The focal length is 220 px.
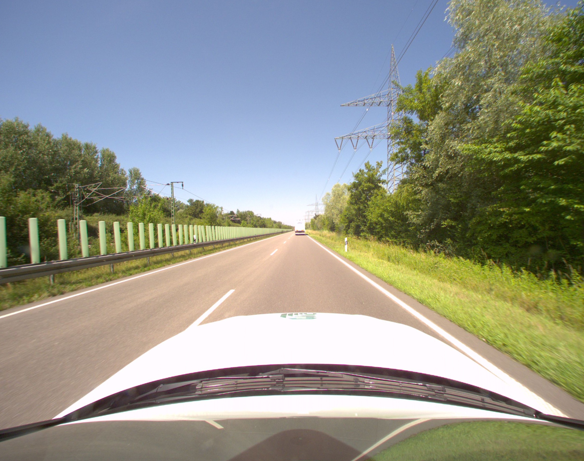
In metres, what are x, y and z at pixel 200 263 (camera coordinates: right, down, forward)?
(-4.46, 1.57, 10.88)

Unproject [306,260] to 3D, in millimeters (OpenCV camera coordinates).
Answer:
(720, 1467, 10904)

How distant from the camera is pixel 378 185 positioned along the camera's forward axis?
1151 inches

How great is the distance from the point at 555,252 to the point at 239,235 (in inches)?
971

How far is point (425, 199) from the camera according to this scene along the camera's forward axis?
11.9 meters

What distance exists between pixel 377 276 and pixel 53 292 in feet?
29.2

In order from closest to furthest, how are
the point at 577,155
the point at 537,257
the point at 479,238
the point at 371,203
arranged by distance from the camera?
the point at 577,155, the point at 537,257, the point at 479,238, the point at 371,203

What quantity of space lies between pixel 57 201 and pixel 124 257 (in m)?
5.03

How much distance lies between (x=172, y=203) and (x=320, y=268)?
26966mm

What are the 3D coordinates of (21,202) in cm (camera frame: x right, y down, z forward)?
(-1120, -116, 938)

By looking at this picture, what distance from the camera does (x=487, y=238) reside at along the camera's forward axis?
8643 millimetres

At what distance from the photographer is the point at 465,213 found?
10605 mm

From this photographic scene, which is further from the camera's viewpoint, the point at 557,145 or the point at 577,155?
the point at 577,155

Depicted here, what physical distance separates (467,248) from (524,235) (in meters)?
2.29

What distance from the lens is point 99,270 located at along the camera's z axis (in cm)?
961

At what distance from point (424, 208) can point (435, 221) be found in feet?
6.35

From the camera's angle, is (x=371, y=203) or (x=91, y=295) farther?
(x=371, y=203)

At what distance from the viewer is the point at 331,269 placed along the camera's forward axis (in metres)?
8.42

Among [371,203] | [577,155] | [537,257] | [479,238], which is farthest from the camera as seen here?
[371,203]

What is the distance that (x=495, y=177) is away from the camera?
8.09m

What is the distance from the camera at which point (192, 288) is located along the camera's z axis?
604cm

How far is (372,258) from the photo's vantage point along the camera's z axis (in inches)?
445

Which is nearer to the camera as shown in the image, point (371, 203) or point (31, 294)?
point (31, 294)
